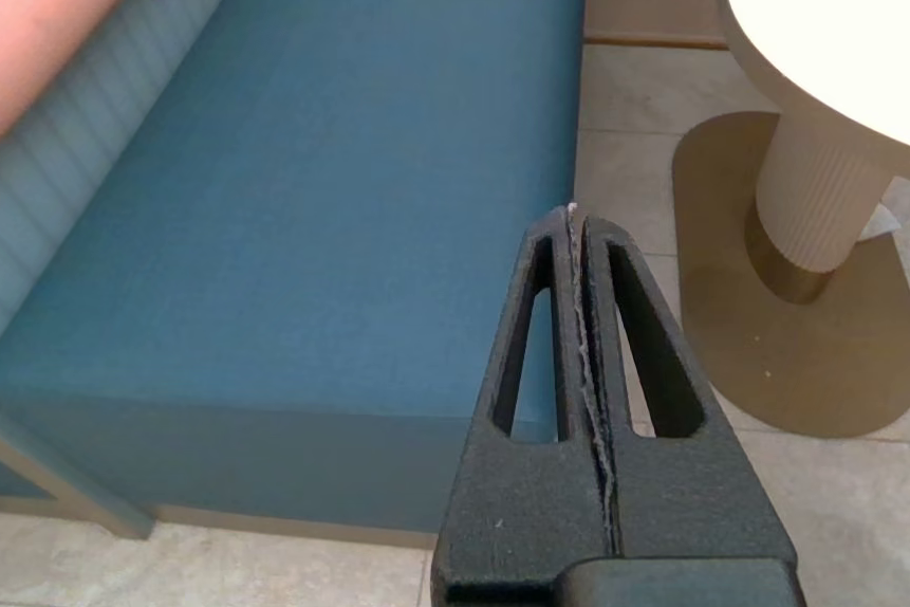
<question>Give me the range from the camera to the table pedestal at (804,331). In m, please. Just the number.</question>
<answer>1.110</answer>
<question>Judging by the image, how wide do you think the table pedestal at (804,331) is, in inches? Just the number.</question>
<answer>15.7</answer>
